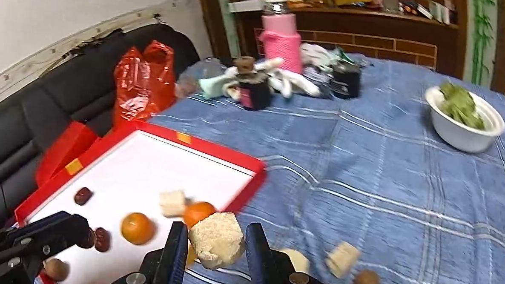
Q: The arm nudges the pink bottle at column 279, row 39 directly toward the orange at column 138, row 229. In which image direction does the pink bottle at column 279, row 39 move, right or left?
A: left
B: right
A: A: left
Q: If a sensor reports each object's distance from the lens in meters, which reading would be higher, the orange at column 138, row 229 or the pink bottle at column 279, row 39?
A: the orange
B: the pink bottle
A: B: the pink bottle
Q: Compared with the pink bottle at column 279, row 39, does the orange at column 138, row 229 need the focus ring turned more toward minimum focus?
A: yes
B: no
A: A: yes
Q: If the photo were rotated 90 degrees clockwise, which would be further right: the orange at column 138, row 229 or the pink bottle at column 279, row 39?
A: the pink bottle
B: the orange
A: A: the pink bottle
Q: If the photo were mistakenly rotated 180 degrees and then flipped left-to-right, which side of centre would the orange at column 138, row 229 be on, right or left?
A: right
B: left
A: B: left
